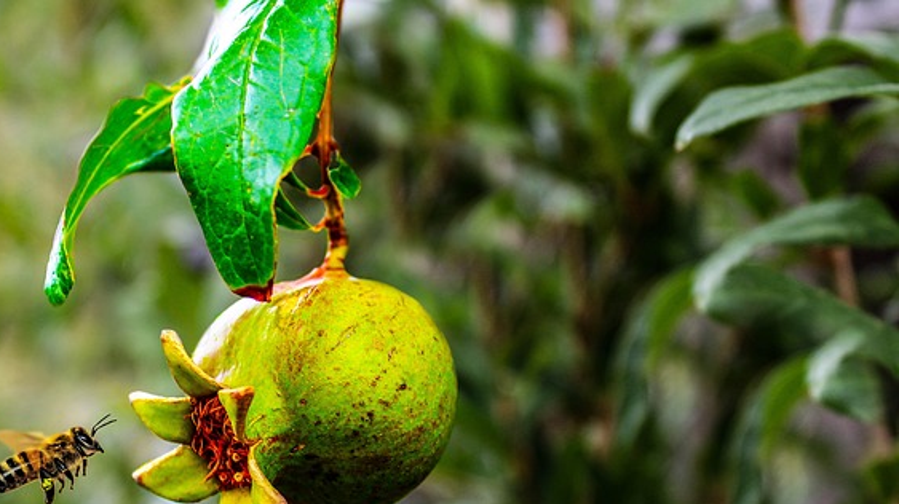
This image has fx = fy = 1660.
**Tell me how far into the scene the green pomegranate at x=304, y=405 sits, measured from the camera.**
16.6 centimetres

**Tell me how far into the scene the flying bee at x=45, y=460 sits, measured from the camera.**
20.4 centimetres

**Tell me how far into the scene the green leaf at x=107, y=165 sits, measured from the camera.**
17.9 centimetres

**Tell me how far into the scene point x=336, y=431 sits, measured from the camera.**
16.6 centimetres

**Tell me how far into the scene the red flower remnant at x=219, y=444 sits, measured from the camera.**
16.9 centimetres

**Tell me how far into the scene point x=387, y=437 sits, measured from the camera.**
16.6 centimetres

